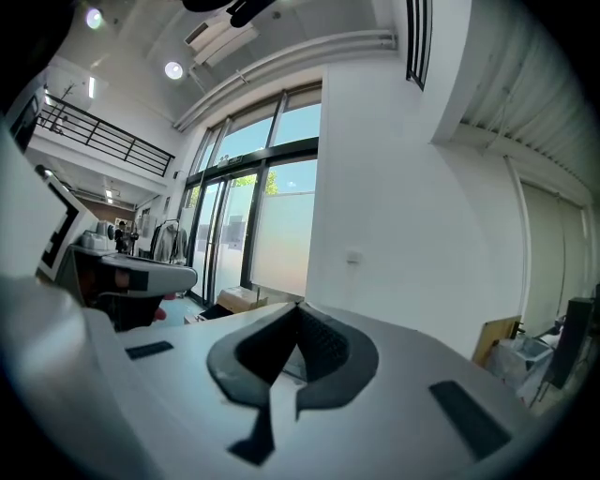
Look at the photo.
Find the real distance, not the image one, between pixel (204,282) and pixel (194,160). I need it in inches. Around 130.7in
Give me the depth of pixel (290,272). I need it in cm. Around 155.6cm
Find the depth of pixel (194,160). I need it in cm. Around 312.6cm
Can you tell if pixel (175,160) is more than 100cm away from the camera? Yes
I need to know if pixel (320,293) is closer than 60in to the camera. Yes
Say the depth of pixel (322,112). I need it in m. Around 1.428m
